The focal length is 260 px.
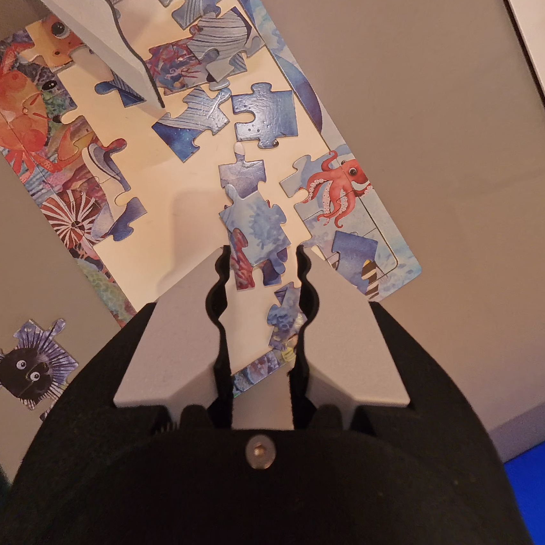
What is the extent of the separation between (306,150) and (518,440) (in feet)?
0.948

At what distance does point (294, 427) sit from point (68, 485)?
7.15 inches

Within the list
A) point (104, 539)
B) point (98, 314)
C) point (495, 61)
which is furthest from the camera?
point (495, 61)

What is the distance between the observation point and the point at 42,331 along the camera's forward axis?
0.180 metres

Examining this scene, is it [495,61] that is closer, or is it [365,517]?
[365,517]

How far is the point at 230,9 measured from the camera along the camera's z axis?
190 mm

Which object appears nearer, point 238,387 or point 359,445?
point 359,445

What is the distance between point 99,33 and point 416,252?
0.236 metres

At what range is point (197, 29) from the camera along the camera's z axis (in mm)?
188

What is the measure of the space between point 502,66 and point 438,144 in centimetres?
8.1

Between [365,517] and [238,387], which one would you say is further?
[238,387]

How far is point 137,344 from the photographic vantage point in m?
0.074

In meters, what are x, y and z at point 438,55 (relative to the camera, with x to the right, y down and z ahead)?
(0.128, -0.168, 0.206)

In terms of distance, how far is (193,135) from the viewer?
18.9cm

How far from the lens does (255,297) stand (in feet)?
0.641

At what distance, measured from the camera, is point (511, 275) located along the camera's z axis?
0.704 feet

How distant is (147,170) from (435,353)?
0.262 m

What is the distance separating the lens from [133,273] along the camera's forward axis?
0.187 meters

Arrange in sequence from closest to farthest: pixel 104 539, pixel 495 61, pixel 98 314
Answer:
pixel 104 539
pixel 98 314
pixel 495 61

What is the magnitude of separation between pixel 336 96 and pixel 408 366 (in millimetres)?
204

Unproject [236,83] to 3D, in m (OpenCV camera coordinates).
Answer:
(-0.028, -0.141, 0.193)

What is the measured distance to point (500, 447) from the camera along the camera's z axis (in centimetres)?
21.5

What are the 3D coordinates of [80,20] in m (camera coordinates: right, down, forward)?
(-0.089, -0.117, 0.118)
